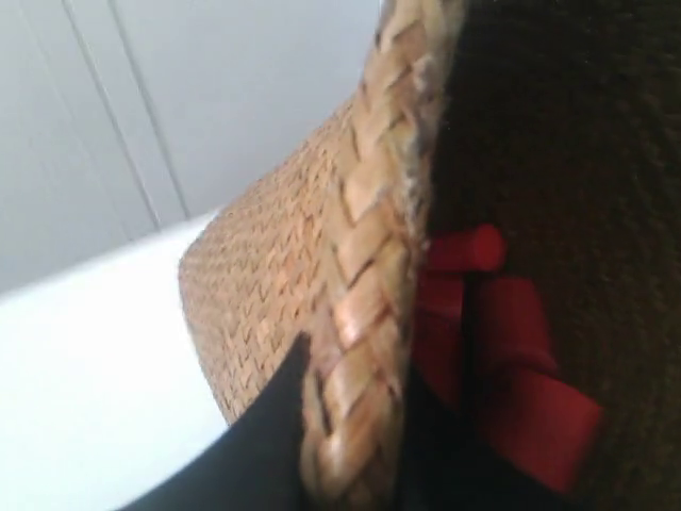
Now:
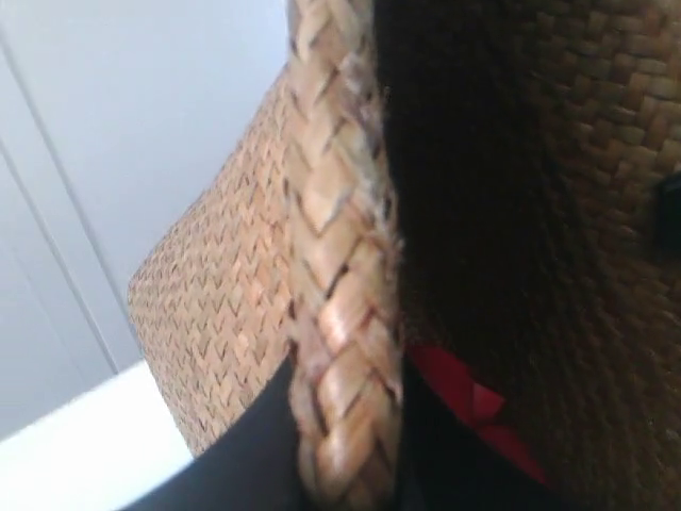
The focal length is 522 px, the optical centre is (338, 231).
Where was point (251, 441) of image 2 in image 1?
on the gripper
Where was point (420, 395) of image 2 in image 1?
on the gripper
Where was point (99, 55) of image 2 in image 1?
out of view
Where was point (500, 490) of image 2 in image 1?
on the gripper
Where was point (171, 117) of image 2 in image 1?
out of view
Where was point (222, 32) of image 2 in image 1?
out of view
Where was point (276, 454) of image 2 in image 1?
on the gripper
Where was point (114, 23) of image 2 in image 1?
out of view
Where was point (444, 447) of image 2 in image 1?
on the gripper
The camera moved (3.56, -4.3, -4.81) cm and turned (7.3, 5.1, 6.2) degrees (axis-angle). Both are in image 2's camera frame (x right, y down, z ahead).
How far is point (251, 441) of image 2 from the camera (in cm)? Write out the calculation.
In image 1: it moves with the camera, so can't triangulate
Estimated depth ≈ 7.5 cm
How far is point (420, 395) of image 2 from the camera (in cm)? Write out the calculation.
In image 1: it moves with the camera, so can't triangulate
Estimated depth ≈ 8.8 cm
